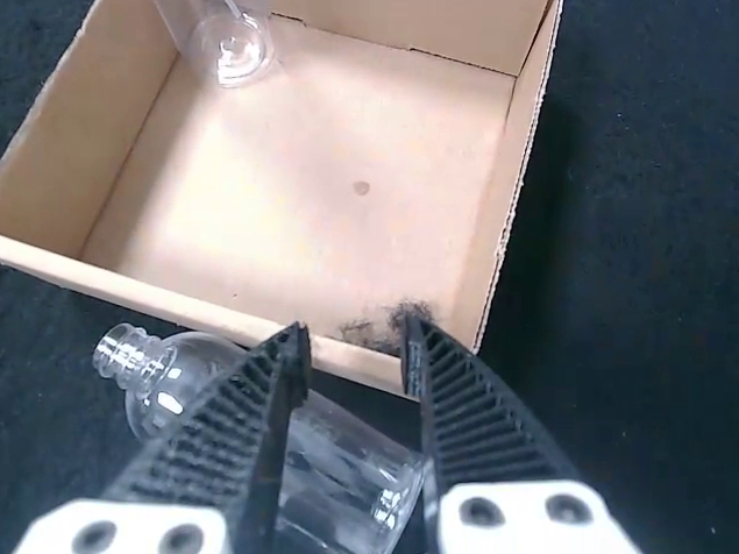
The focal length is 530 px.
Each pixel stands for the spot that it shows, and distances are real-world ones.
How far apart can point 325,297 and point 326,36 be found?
4.84 inches

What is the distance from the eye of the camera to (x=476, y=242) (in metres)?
0.205

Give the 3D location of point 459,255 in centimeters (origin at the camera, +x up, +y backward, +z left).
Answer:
(0.9, -20.9, -3.5)

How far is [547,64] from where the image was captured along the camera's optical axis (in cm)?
17.9

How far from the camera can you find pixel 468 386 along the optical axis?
0.108 m

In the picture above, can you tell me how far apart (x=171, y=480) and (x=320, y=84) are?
0.190 m

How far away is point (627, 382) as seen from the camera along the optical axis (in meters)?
0.196

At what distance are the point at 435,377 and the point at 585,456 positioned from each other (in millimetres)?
108

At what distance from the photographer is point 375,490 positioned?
0.160 m

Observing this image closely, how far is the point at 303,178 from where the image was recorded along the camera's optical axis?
8.69 inches

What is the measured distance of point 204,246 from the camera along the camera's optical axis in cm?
21.3

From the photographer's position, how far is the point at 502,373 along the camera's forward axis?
0.198 meters

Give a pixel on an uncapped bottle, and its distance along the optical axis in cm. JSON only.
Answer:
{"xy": [162, 370], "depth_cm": 16.9}

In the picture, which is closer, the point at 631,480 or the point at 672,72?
the point at 631,480

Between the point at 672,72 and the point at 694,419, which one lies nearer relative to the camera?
the point at 694,419

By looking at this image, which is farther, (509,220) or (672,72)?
(672,72)

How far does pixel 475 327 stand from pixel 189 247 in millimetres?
123

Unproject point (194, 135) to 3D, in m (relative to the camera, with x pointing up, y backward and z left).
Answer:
(0.061, -0.227, 0.075)
